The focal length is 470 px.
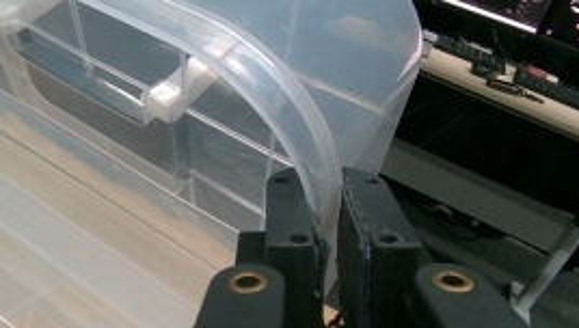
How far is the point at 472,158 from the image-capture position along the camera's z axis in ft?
5.844

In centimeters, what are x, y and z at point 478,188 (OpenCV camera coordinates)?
(63.0, 8.3, 157.0)

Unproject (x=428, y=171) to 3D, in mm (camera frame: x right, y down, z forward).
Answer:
(480, 26, 1624)

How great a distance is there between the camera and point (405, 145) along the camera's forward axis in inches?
64.90

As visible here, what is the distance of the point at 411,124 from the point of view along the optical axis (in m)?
1.818

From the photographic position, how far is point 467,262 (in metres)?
1.822

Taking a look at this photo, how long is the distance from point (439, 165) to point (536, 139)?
65.5cm

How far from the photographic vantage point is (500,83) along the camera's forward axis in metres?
1.120

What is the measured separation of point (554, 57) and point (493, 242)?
0.877 meters

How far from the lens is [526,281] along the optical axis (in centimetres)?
181.8

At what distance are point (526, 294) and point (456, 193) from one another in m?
0.413

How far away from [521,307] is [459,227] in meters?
0.493

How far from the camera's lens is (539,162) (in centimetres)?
171.3

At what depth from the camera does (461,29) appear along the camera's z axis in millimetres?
1494

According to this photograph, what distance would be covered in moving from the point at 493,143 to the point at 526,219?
330mm

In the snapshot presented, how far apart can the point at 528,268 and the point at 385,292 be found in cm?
210.7

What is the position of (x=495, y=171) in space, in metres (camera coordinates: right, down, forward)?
(0.763, 0.028, 1.741)

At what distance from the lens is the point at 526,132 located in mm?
958
